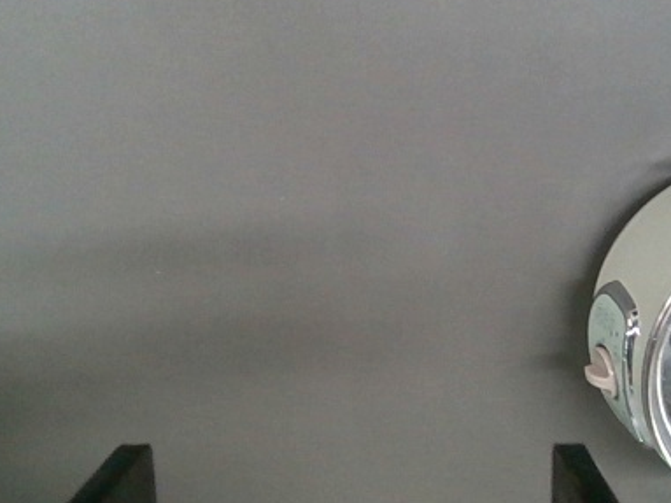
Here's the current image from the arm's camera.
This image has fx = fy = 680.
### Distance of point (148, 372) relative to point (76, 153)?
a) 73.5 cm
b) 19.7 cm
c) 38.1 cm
b)

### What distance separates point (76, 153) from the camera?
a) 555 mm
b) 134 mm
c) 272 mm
a)

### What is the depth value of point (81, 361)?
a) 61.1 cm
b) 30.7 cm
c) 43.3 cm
a)

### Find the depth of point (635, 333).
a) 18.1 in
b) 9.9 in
a)

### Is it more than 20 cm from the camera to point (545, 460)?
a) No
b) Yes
b)

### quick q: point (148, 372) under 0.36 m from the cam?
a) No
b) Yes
a)

